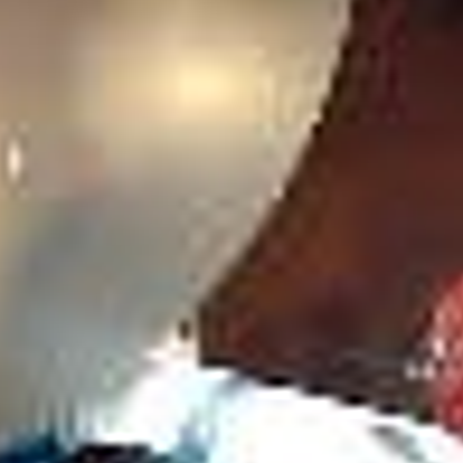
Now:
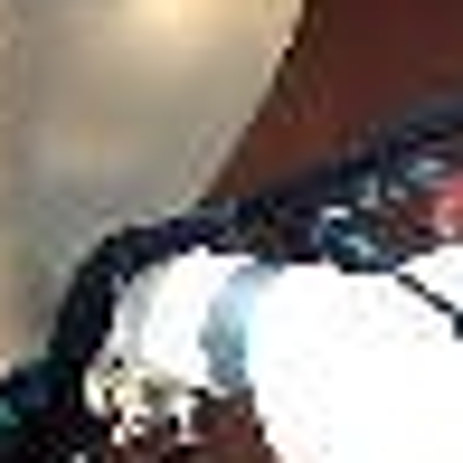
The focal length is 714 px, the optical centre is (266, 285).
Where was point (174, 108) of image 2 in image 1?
[187, 219]
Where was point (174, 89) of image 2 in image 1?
[190, 201]
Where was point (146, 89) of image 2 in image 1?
[163, 200]
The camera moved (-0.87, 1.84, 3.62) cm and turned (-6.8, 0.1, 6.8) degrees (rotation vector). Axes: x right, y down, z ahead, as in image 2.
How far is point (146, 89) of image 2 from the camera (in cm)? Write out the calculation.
Same point in image 1: (163, 200)
Lens distortion: too large to triangulate
Estimated depth ≈ 45.0 cm
